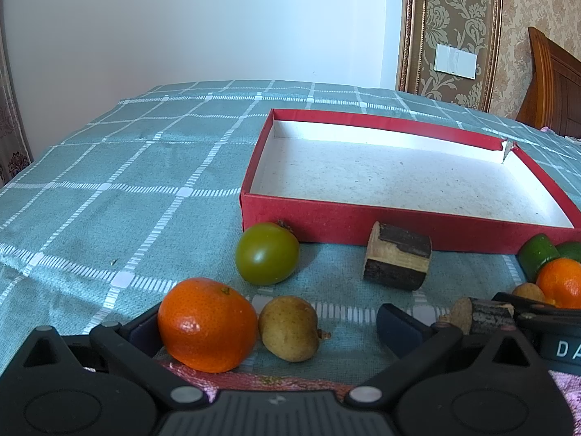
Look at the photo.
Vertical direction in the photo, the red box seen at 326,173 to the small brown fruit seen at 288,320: down.
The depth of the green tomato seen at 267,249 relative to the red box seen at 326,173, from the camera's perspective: closer.
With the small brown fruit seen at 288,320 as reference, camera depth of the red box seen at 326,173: farther.
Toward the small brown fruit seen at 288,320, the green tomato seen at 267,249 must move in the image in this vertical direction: down.
